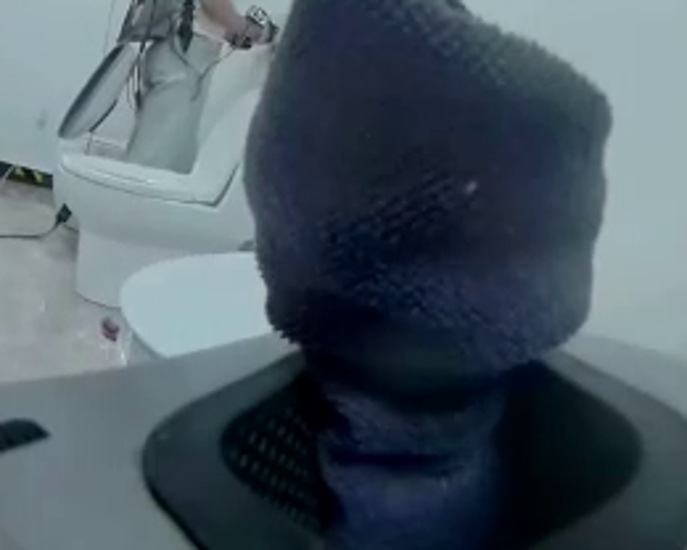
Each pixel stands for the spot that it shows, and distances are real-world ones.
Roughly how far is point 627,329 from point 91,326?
137.4 cm

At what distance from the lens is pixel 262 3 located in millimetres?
1987

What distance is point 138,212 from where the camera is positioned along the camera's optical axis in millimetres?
1217

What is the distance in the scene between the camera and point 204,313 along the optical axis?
0.420 meters

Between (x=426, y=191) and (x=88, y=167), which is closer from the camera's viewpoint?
(x=426, y=191)

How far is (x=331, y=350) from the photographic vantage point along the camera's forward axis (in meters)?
0.086

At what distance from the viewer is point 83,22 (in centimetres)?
192.4

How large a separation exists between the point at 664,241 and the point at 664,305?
0.420 ft

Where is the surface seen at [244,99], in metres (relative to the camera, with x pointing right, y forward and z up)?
(-0.403, 1.443, 0.641)

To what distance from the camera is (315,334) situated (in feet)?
0.282

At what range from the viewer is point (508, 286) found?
0.233ft

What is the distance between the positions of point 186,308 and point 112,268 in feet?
3.490

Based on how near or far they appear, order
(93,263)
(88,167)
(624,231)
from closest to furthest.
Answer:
(624,231), (88,167), (93,263)

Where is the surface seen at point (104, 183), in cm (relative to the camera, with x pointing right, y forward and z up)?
(-71.2, 113.3, 22.3)

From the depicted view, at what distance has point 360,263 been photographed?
7.3 centimetres

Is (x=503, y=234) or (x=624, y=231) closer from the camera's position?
(x=503, y=234)

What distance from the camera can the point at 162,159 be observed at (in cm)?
149.3

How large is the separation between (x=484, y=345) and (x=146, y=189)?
131.0 cm

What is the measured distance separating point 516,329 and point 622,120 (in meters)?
0.882

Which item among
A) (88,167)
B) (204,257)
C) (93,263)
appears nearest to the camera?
(204,257)

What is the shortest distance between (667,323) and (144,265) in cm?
144.0

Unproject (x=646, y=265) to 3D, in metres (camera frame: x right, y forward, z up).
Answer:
(0.595, 0.679, -0.021)
